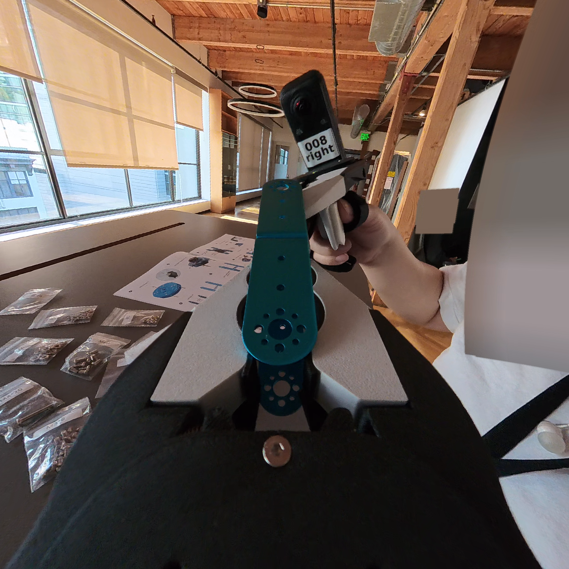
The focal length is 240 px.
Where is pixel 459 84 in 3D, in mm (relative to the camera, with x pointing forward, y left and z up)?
(1958, -1433, 1640)

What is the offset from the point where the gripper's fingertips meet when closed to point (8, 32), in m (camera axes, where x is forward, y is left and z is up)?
(2.176, 2.695, 2.447)

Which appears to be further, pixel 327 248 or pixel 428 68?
pixel 428 68

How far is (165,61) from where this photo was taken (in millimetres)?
4116

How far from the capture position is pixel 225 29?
13.055 ft

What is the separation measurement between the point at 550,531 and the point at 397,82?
18.929 ft

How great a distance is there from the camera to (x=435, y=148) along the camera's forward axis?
2.17 meters

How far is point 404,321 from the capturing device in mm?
2545

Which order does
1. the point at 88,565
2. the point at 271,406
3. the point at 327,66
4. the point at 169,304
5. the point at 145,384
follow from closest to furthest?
the point at 88,565 → the point at 145,384 → the point at 271,406 → the point at 169,304 → the point at 327,66

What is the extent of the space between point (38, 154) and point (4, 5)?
130.4cm

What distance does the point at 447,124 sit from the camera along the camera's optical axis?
2076mm

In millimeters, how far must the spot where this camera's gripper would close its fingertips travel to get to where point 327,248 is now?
105

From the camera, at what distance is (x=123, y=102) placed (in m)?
3.60

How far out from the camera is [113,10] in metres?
3.08

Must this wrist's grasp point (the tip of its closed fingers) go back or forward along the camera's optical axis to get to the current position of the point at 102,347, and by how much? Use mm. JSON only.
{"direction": "forward", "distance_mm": 111}

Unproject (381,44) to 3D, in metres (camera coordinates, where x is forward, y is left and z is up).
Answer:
(2.728, -1.106, 2.748)

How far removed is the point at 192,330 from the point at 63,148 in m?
4.33

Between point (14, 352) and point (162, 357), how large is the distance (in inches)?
11.99

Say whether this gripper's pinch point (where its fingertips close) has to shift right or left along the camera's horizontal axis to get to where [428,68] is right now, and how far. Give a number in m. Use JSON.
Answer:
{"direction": "right", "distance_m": 2.218}

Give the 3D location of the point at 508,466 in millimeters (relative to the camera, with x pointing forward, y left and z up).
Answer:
(170, -160, -130)

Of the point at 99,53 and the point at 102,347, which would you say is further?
the point at 99,53

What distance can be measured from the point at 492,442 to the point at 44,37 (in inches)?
181.67

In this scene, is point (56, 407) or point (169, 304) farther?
point (169, 304)

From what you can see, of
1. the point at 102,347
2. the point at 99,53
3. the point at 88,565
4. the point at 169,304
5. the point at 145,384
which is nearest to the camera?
the point at 88,565

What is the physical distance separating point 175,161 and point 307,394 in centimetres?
599.9

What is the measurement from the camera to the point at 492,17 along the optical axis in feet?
10.00

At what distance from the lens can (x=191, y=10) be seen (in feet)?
12.62
